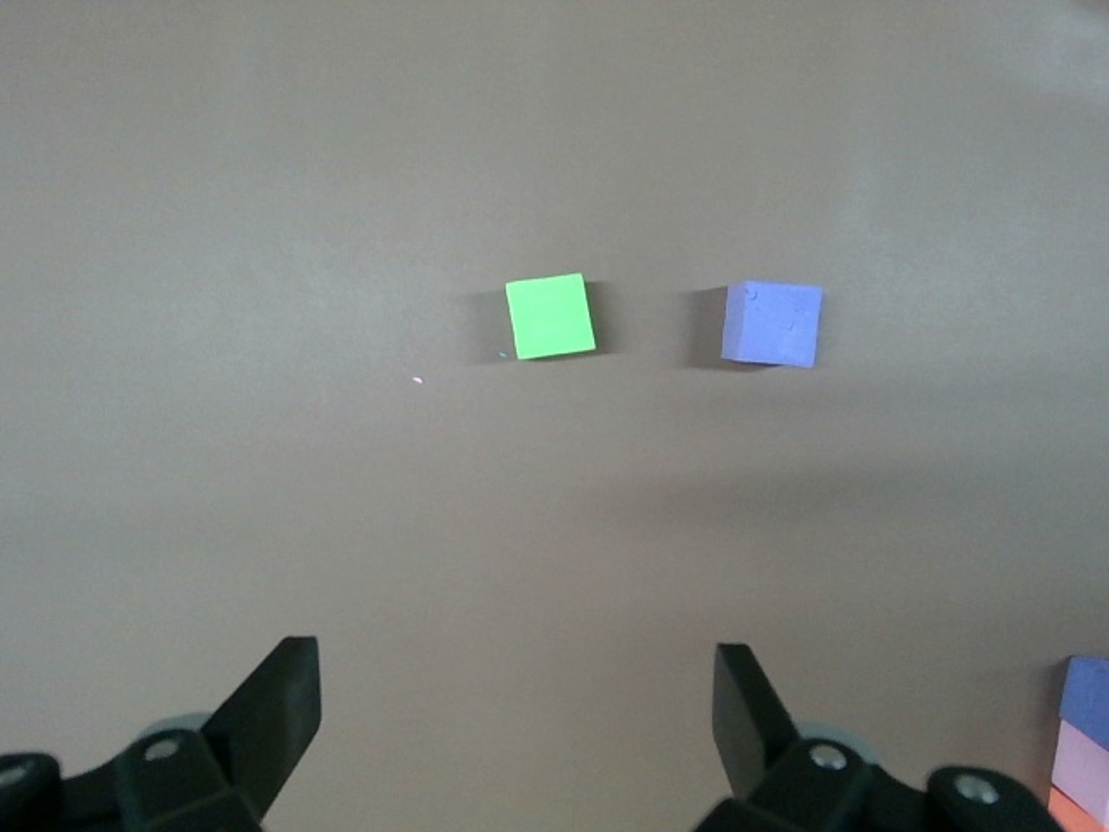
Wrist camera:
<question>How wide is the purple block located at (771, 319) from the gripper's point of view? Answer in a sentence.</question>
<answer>The width of the purple block located at (771, 319) is 7.1 cm.</answer>
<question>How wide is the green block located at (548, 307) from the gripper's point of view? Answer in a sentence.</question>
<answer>The width of the green block located at (548, 307) is 5.9 cm.</answer>
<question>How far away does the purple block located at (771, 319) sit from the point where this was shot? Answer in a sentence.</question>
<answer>From the lens, the purple block located at (771, 319) is about 51.6 cm away.</answer>
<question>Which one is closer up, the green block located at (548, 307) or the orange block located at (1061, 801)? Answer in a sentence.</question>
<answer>Measured from the camera, the closer of the green block located at (548, 307) and the orange block located at (1061, 801) is the green block.</answer>
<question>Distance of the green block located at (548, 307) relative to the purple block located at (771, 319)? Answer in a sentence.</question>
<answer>The direct distance between the purple block located at (771, 319) and the green block located at (548, 307) works out to 17.2 cm.</answer>
